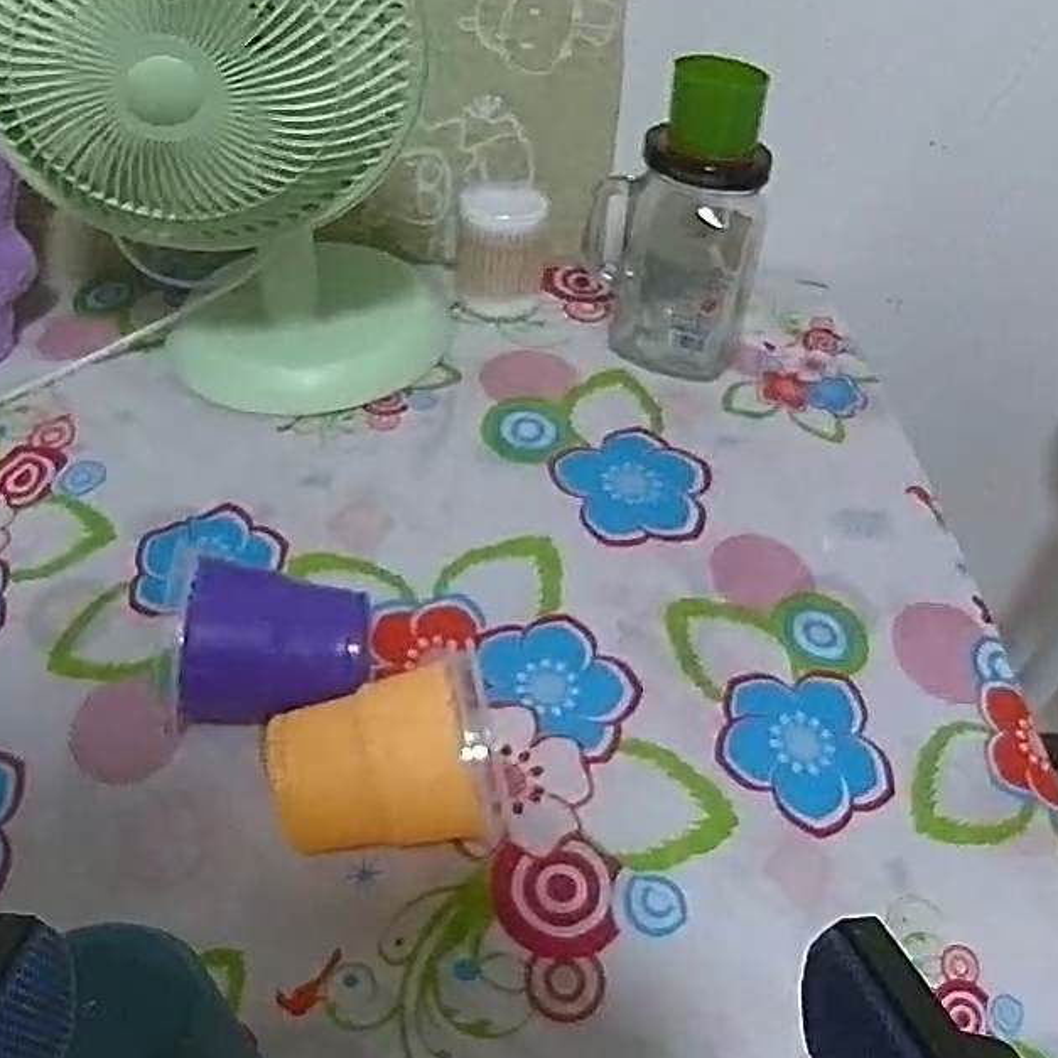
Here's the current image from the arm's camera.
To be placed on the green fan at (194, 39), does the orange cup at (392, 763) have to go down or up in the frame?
up
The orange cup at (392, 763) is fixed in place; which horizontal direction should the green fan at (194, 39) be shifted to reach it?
right
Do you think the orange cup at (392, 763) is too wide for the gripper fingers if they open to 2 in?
yes
